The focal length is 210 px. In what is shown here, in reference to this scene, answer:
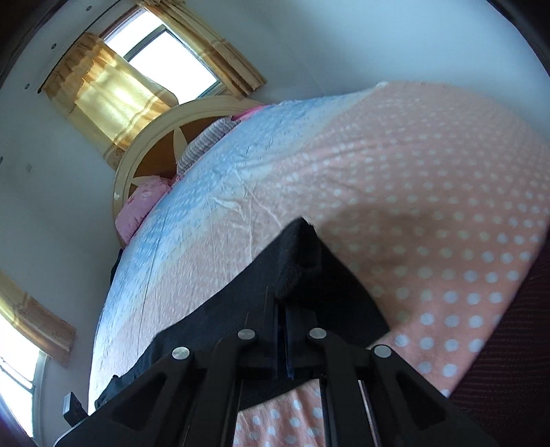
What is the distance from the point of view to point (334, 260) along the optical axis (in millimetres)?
185

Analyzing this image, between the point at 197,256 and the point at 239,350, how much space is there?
366mm

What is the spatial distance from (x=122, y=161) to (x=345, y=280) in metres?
2.03

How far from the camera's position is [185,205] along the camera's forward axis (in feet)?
2.47

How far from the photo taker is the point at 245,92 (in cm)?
149.1

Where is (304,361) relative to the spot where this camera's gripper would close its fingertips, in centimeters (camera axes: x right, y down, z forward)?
(0.8, 0.7, -6.5)

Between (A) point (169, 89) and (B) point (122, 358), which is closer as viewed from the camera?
(B) point (122, 358)

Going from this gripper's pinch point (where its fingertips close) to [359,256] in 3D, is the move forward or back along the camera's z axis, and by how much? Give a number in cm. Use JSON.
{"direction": "forward", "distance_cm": 4.9}

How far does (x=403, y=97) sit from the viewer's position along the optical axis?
0.28 m

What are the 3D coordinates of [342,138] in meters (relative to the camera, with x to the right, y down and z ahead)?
(0.108, -0.163, 0.312)

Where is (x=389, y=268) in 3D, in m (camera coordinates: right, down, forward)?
(0.093, 0.026, 0.156)

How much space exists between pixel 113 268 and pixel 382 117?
7.257 feet

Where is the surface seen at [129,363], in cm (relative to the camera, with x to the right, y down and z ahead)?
(-36.2, 31.0, 35.4)

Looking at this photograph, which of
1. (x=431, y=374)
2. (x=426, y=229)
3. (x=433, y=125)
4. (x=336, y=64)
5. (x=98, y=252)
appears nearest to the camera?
(x=431, y=374)

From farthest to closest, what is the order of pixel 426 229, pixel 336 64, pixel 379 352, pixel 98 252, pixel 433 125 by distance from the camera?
pixel 98 252 → pixel 336 64 → pixel 433 125 → pixel 426 229 → pixel 379 352

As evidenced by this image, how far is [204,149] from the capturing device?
134.9 centimetres

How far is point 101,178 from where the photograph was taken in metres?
1.45

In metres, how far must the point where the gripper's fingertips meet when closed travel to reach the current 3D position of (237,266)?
0.16

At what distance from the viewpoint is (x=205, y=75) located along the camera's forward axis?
4.704ft

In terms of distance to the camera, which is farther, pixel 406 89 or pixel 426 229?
pixel 406 89

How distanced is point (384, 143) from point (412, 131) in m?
0.05

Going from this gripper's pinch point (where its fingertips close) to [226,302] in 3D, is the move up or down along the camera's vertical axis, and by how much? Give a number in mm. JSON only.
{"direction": "down", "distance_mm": 46}

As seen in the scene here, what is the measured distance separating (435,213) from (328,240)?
0.11 m

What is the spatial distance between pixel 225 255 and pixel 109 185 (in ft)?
6.57

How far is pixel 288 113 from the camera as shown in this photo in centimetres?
71.6

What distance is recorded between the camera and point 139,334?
0.40 m

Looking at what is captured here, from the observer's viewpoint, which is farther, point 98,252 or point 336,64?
point 98,252
